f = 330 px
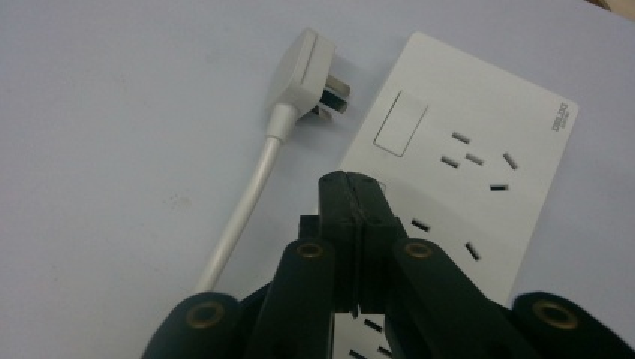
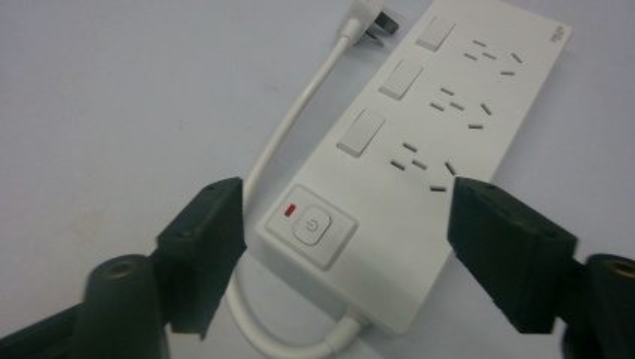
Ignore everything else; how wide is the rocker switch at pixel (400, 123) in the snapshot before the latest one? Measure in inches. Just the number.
0.5

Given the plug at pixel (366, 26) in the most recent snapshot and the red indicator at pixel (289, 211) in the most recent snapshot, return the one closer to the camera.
red indicator

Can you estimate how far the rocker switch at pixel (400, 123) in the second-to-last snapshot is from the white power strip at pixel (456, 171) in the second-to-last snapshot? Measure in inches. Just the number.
1.2

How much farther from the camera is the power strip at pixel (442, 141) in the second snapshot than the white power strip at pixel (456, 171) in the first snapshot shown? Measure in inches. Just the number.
1.3

